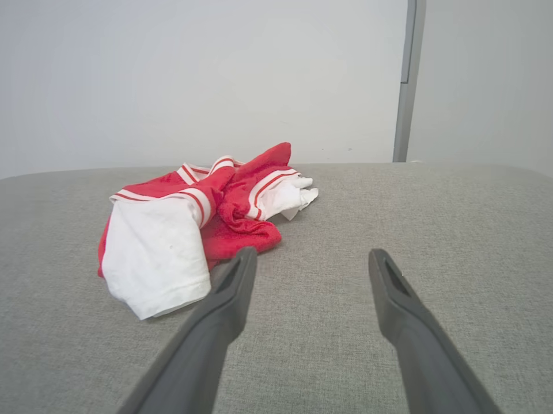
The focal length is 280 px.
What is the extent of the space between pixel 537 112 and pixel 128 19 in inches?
35.68

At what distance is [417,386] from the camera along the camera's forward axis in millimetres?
63

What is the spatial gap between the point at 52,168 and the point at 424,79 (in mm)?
956

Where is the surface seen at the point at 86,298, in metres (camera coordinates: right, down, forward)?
(-0.166, 0.080, 0.265)

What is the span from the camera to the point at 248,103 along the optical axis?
2.100ft

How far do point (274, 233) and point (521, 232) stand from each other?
253 mm

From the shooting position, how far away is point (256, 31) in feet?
1.855

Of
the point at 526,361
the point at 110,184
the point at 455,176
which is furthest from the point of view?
the point at 110,184

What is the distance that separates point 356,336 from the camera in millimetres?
199

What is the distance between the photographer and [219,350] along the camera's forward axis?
0.078m

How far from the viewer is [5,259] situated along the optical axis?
0.332 meters

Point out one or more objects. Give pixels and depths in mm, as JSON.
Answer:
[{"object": "garment", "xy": [194, 225], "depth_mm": 239}]

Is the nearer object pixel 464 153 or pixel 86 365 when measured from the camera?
pixel 86 365

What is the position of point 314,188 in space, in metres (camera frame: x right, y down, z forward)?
(0.051, -0.025, 0.375)

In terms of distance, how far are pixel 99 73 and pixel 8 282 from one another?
53.0 cm

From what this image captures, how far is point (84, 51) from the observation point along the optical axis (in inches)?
25.23

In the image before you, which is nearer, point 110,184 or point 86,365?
point 86,365

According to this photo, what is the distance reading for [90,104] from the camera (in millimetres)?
700
